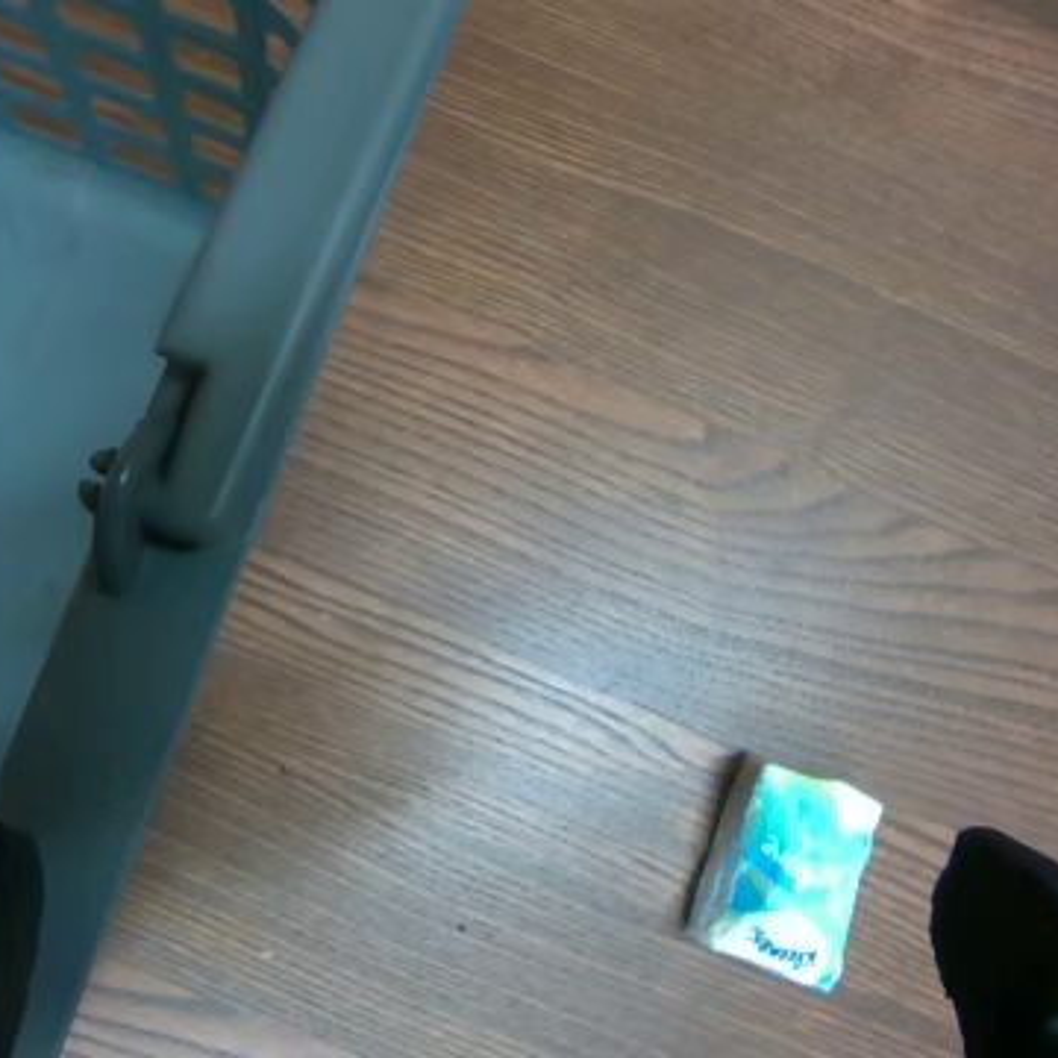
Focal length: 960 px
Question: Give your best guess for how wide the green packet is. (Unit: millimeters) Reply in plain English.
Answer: The green packet has a width of 54 millimetres.

